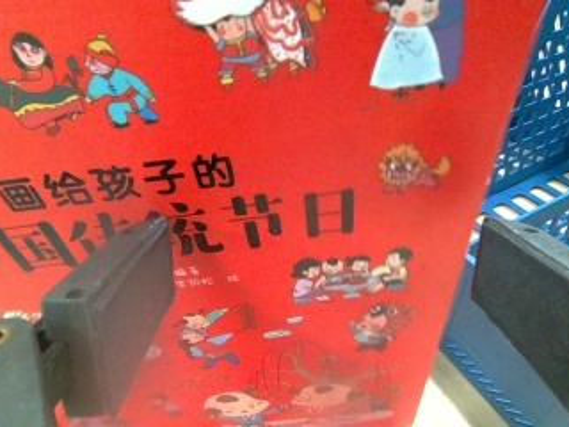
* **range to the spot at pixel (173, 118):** 9cm
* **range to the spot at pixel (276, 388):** 17cm
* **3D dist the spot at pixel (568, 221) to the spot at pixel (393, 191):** 21cm
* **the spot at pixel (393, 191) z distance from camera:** 11cm
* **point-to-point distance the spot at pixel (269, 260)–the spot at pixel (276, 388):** 8cm
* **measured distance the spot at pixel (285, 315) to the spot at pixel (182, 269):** 4cm
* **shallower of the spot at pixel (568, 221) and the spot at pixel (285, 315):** the spot at pixel (285, 315)
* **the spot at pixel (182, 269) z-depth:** 13cm
